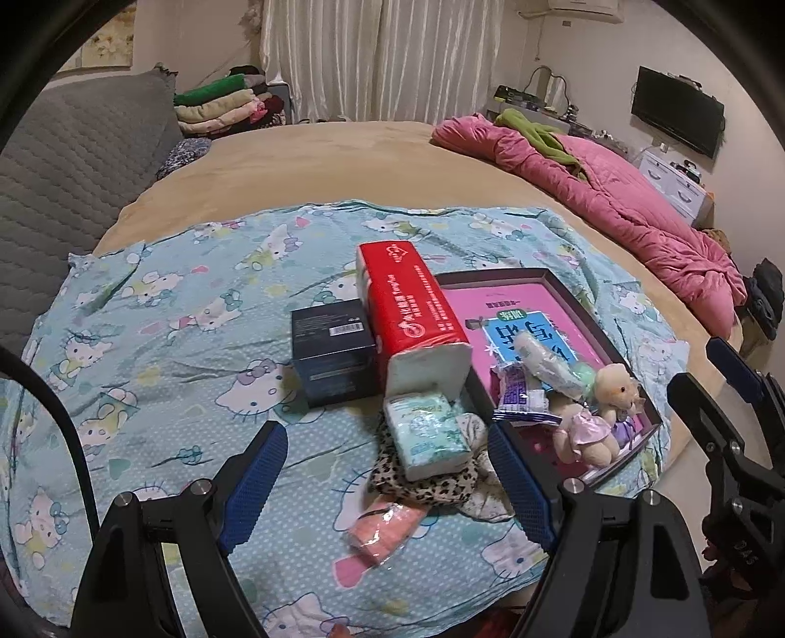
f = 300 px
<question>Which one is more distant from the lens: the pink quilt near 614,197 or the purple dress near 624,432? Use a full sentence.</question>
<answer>Of the pink quilt near 614,197 and the purple dress near 624,432, the camera is farther from the pink quilt.</answer>
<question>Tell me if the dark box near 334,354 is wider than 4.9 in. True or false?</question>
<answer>False.</answer>
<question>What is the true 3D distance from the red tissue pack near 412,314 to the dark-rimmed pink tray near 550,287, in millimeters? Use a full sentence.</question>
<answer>Taking depth into account, the red tissue pack near 412,314 and the dark-rimmed pink tray near 550,287 are 301 mm apart.</answer>
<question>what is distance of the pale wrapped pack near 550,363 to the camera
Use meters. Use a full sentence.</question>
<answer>The distance from the camera to the pale wrapped pack near 550,363 is 0.229 m.</answer>
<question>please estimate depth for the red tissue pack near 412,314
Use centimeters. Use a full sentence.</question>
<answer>The distance between the lens and the red tissue pack near 412,314 is 25.8 cm.</answer>
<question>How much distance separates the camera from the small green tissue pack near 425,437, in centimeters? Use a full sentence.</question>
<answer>Looking through the camera, the small green tissue pack near 425,437 is about 21.8 cm away.</answer>
